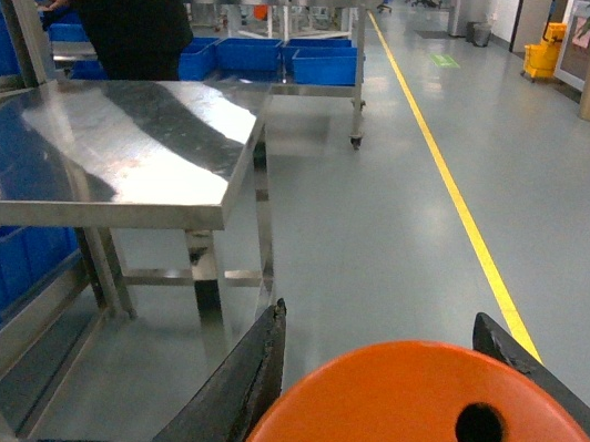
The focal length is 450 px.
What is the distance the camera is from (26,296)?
3.990ft

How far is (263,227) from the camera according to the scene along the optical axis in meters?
1.32

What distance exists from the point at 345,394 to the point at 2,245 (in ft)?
4.24

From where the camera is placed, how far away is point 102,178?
2.177 feet

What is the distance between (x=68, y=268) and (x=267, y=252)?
1.907 ft

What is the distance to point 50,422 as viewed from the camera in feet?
3.97

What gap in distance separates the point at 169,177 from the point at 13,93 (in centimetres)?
63.1

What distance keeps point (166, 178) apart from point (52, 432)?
0.92 meters

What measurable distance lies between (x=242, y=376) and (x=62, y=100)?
108.7 centimetres

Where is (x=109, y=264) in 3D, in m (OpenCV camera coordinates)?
(-0.564, 0.132, 1.399)

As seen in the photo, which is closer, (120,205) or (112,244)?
(120,205)

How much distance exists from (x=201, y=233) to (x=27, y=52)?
780mm

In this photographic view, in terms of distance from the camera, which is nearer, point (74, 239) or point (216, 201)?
point (216, 201)

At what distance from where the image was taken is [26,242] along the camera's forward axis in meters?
1.23

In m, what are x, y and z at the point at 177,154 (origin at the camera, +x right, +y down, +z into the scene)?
(-0.189, -0.108, 0.736)

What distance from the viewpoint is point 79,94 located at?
1.04 meters

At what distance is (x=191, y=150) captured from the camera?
75.5 centimetres

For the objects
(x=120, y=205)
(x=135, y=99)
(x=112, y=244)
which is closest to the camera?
(x=120, y=205)

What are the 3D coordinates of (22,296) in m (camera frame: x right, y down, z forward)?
(-0.709, 0.197, 1.212)

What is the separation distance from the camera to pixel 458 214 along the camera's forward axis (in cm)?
214.2

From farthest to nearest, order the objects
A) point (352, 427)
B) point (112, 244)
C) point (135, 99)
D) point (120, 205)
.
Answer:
point (112, 244) → point (135, 99) → point (120, 205) → point (352, 427)

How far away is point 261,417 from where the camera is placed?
0.240 feet
